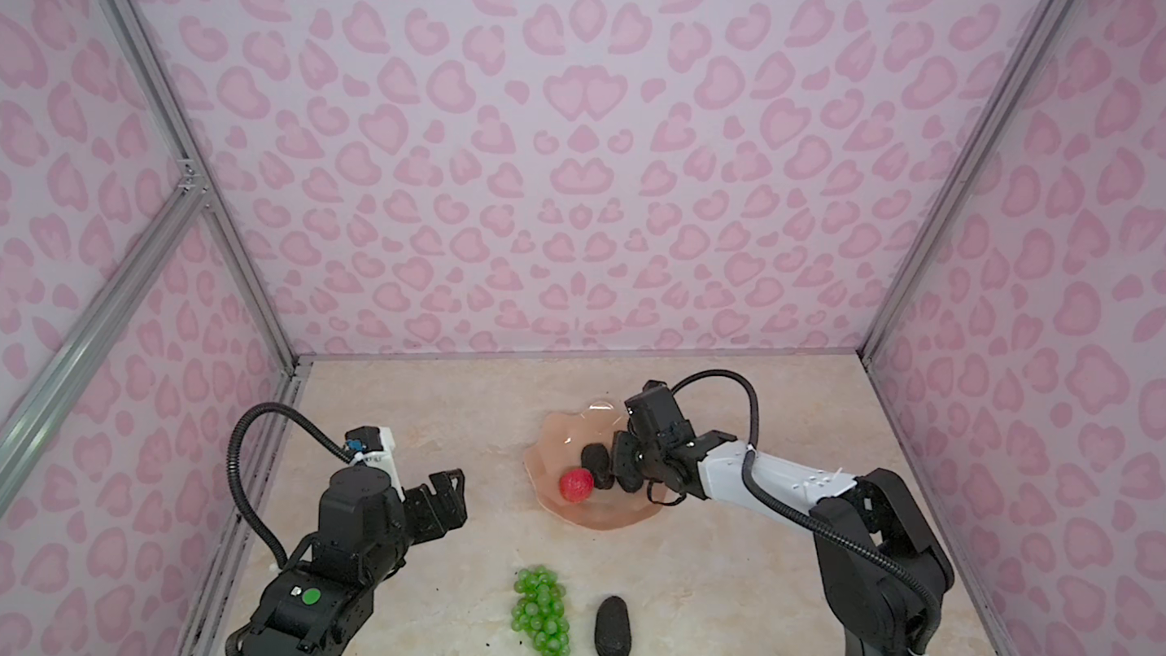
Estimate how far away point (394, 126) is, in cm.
91.9
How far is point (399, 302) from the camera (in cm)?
116.6
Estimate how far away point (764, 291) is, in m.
1.157
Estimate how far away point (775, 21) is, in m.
0.825
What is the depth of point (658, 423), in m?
0.775
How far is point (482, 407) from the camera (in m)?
1.156
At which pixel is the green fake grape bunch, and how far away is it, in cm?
(540, 613), 85.0 cm
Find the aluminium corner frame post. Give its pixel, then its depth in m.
(137, 28), 0.787 m
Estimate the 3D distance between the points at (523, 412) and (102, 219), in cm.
68.5
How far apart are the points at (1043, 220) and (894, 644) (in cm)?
67.5
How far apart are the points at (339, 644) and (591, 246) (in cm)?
77.7
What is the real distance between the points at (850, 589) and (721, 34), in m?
0.740
